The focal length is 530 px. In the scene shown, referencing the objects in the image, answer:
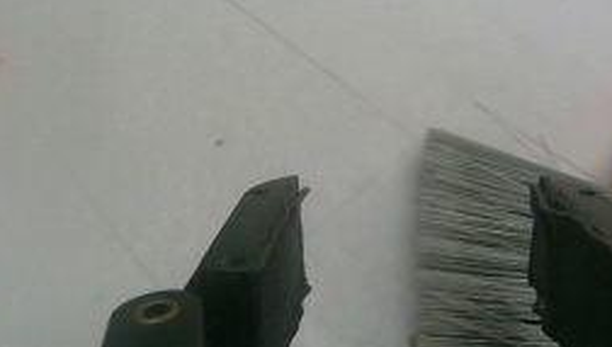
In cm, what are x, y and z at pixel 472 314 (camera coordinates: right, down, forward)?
(4.6, 3.9, 14.1)

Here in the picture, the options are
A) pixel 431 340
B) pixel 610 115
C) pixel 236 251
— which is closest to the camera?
pixel 236 251

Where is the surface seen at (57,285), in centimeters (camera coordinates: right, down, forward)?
(-7.6, 3.4, 17.1)

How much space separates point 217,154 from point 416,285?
0.271ft

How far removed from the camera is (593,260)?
74 millimetres

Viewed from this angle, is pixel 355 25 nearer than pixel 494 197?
No

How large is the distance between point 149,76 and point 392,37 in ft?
0.312

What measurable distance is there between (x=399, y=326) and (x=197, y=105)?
110 millimetres

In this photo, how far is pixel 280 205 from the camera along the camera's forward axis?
0.090 m

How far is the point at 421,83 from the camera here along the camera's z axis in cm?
18.9

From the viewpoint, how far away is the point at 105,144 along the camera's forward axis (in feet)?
0.653

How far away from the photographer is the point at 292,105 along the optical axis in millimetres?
193

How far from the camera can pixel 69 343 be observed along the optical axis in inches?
6.29

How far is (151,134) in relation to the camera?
0.198 m

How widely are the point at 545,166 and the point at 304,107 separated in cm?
8.5

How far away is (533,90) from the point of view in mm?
178

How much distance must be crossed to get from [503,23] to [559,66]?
0.029 metres

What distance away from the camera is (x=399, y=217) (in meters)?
0.162

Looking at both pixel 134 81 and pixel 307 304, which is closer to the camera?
pixel 307 304

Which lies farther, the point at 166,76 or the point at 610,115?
the point at 166,76

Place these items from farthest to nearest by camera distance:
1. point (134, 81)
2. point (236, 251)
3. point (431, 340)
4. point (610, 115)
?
point (134, 81)
point (610, 115)
point (431, 340)
point (236, 251)

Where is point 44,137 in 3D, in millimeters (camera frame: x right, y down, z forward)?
(-95, -13, 206)

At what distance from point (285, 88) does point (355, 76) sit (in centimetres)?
2.6
